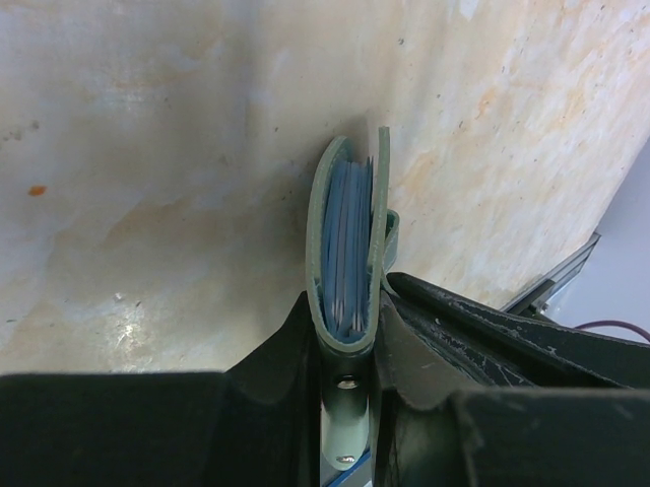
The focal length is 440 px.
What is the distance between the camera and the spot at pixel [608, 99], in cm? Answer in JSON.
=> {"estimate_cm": 33.2}
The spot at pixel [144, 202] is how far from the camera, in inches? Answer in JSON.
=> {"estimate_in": 4.1}
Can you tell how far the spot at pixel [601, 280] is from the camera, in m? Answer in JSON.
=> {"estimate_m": 0.698}
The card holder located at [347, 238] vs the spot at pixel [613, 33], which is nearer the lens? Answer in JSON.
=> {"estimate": "card holder located at [347, 238]"}
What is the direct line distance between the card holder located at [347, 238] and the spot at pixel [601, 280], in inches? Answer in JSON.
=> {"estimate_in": 29.3}
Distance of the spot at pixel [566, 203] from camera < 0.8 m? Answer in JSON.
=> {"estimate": true}
